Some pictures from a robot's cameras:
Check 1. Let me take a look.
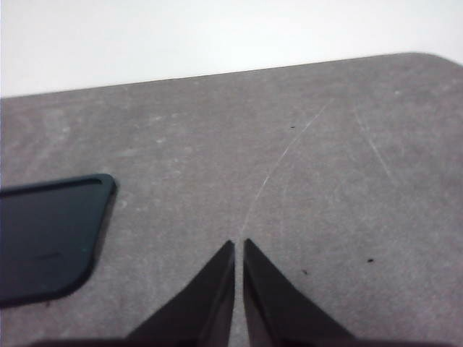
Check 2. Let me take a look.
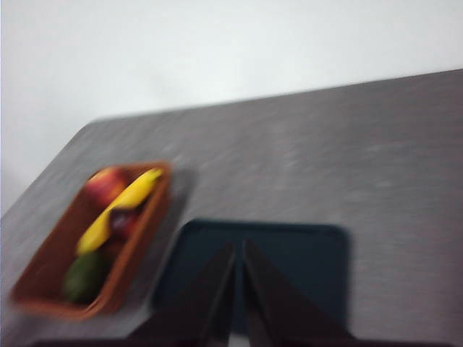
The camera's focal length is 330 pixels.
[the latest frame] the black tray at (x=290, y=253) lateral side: right
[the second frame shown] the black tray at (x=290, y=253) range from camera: 45.0 cm
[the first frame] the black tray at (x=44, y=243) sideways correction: left: 17.6 cm
